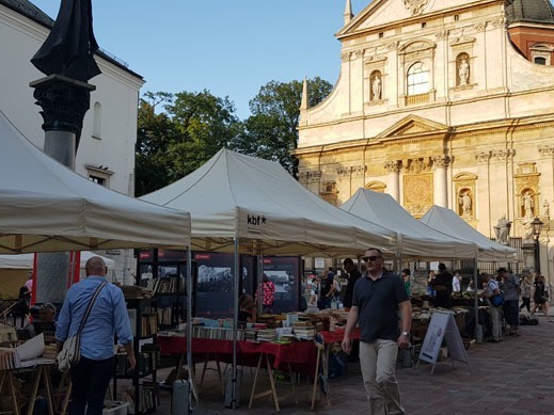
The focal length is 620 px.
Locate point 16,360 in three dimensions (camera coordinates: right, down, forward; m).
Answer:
(-2.33, 1.37, 5.60)

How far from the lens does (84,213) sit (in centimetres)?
582

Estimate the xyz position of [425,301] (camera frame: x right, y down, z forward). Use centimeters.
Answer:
(317, 201, 1331)

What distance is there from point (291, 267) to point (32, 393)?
11058mm

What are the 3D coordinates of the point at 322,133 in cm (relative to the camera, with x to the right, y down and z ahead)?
(324, -520, 4398)

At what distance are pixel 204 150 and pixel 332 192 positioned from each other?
30.2 ft

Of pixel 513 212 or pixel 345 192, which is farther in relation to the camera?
pixel 345 192

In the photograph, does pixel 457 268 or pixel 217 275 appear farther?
pixel 457 268

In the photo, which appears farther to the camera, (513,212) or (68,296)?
(513,212)

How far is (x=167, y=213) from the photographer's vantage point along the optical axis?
6.71 metres

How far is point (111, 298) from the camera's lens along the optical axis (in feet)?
17.0

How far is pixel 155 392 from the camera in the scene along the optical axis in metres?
7.06

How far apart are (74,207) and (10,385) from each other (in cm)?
180

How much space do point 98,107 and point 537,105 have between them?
980 inches

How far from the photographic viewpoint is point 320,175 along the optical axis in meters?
43.7

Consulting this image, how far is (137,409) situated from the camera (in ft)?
22.1

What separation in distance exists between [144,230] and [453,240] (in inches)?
349

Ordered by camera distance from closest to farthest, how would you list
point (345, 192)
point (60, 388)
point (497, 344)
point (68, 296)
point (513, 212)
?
1. point (68, 296)
2. point (60, 388)
3. point (497, 344)
4. point (513, 212)
5. point (345, 192)

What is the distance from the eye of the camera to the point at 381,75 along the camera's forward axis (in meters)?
41.4

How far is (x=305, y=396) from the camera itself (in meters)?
7.82

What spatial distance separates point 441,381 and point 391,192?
104ft

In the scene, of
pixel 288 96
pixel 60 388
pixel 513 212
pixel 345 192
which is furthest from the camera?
pixel 288 96

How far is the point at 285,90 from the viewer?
178ft
